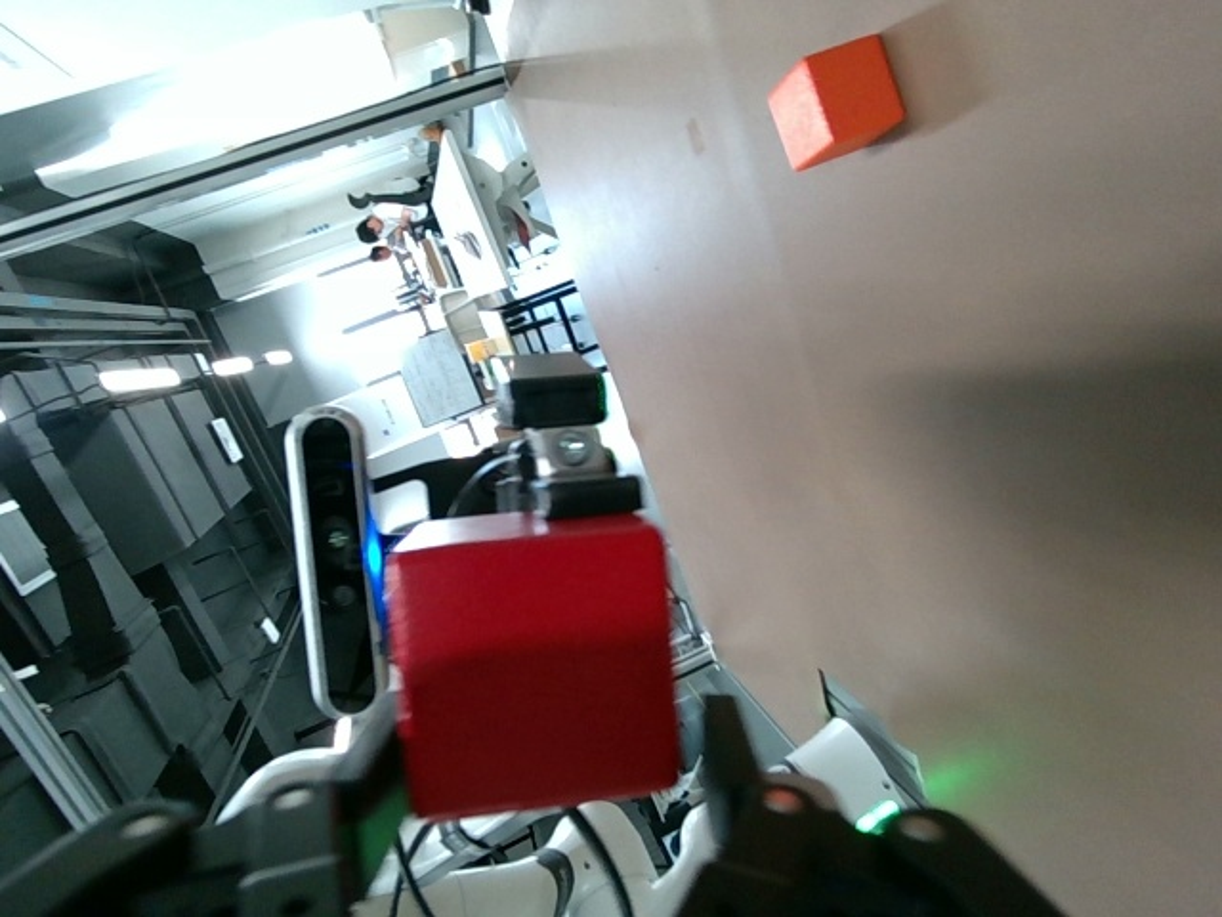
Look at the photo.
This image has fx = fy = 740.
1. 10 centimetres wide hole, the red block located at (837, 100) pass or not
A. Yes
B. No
A. Yes
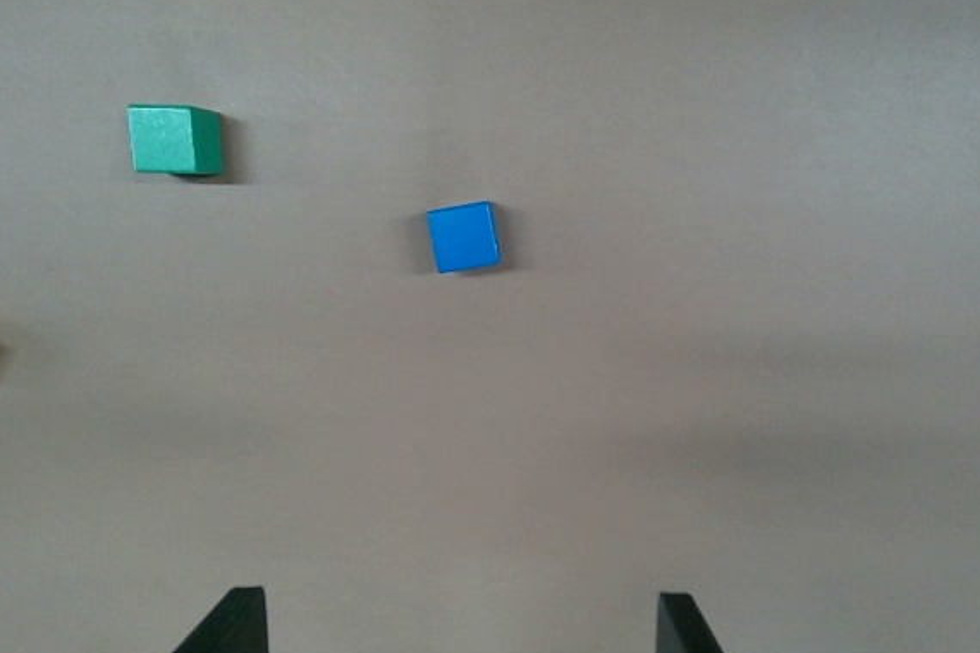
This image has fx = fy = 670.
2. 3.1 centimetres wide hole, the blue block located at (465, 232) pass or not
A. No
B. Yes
A. No
